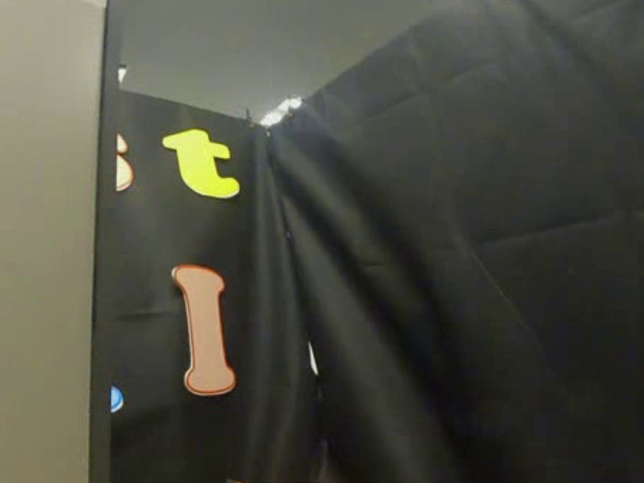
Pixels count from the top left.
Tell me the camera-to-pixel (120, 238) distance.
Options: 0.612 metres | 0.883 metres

0.883 metres

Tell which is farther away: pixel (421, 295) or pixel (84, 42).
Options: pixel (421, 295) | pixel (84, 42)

pixel (421, 295)

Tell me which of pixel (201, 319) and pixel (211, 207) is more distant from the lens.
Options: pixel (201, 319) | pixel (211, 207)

pixel (211, 207)

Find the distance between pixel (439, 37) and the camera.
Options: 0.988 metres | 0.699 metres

0.988 metres

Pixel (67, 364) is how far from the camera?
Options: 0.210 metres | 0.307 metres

0.307 metres

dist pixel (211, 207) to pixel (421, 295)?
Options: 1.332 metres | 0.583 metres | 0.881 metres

0.583 metres

